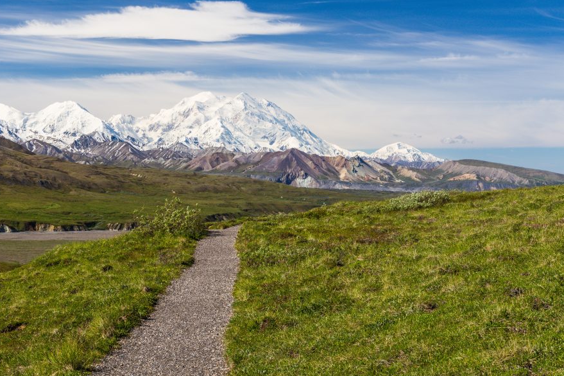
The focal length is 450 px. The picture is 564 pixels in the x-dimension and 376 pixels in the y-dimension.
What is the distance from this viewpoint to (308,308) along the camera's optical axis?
22.6m

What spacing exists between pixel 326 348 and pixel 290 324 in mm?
4234

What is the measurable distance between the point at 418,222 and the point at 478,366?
2691 centimetres

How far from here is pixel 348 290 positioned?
23.7 metres

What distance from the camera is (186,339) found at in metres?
20.4

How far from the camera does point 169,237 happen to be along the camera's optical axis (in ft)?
144

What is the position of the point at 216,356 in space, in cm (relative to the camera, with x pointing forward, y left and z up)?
(1854, 273, -702)

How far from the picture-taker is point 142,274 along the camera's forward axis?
3168 cm

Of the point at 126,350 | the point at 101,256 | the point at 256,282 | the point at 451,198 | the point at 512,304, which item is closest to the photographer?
the point at 512,304

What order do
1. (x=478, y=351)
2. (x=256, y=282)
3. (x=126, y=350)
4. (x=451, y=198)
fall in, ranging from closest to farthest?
(x=478, y=351) < (x=126, y=350) < (x=256, y=282) < (x=451, y=198)

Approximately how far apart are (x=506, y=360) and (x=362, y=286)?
11.1m

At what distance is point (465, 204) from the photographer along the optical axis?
144 feet

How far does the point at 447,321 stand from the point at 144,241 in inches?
1300

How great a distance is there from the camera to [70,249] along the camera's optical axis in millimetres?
42267

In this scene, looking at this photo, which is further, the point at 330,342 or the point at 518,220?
the point at 518,220

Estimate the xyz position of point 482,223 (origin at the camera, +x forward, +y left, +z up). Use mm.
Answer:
(32593, -14473, -2598)

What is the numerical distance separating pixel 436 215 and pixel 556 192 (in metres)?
11.1

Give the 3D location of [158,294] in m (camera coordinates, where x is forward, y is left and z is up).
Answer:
(27.52, 7.60, -6.57)

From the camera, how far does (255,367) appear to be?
16658 millimetres

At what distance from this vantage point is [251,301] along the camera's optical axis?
24786 mm

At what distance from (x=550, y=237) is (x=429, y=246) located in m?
6.63

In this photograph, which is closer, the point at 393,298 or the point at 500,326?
the point at 500,326
